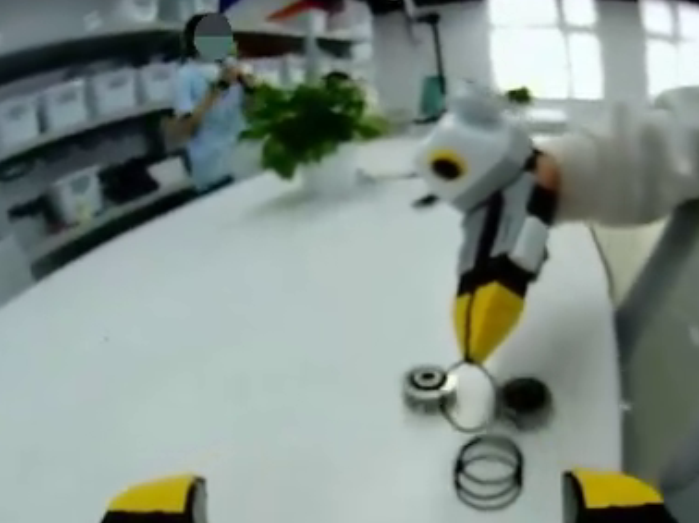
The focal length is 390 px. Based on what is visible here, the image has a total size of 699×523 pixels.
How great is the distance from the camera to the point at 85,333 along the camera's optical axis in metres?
0.485

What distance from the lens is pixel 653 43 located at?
10.574ft

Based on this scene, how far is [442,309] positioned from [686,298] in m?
0.248

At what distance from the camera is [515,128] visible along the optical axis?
258 mm

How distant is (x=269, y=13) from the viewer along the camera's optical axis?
342.3cm

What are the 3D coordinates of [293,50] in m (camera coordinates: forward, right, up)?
(3.513, -0.589, 2.118)

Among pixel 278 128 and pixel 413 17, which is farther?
pixel 413 17

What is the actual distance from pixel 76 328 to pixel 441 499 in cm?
58.3

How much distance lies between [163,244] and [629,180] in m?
0.887

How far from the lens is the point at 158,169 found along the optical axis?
95.67 inches

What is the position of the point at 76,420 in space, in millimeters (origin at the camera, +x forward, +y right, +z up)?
(307, -284, -153)

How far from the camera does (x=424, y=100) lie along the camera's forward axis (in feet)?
6.703

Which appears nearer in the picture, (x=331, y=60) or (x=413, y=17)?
(x=413, y=17)

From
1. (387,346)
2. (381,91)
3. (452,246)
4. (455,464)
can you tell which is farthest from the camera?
(381,91)

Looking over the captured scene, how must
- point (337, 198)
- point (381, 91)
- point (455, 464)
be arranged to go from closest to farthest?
point (455, 464), point (337, 198), point (381, 91)

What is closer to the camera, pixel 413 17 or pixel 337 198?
pixel 337 198

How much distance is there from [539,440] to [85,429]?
1.306 ft

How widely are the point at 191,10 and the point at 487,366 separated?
2.854 metres

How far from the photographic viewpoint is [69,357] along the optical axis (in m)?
0.426

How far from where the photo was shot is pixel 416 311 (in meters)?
0.409

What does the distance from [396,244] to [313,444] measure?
38.3 centimetres

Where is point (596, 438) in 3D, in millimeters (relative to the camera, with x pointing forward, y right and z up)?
(211, 170, -120)

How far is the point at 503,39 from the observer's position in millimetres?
4283
